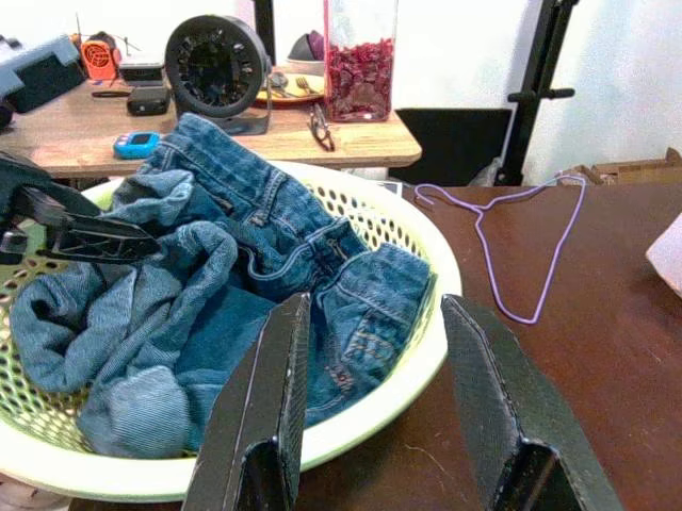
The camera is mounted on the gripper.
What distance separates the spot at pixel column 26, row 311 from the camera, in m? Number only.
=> 0.248
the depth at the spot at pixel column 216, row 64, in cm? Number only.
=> 70.0
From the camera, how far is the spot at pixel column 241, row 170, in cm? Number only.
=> 35.6
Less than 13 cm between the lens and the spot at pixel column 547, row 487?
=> Yes.
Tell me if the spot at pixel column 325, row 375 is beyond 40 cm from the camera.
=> No.
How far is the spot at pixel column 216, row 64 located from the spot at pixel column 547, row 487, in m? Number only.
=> 0.753
